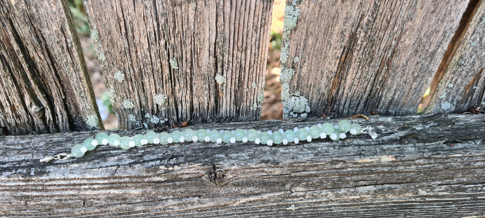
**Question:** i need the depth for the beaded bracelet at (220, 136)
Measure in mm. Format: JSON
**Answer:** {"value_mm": 191}

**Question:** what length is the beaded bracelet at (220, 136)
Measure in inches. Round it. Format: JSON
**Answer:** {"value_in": 7}

